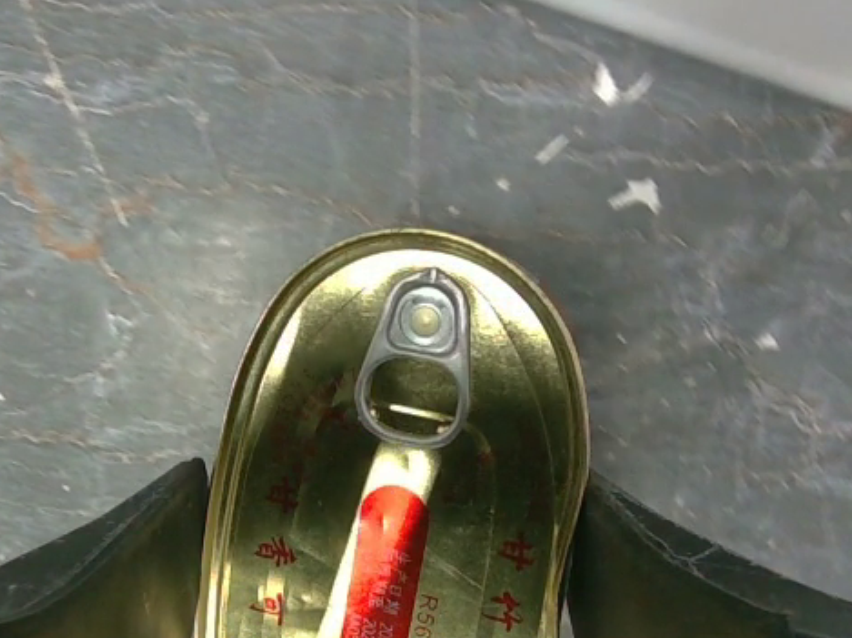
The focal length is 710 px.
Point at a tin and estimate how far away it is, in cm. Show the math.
Pixel: (400, 475)
Opposite edges: (210, 514), (563, 574)
Apparent span = sqrt((563 - 210)^2 + (574 - 514)^2) = 358 px
Actual span ≈ 6.9 cm
Distance = focal length * actual span / apparent span = 710 * 6.9 / 358 = 13.7 cm
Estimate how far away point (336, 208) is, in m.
0.167
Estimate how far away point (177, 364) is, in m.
0.178
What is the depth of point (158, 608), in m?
0.116
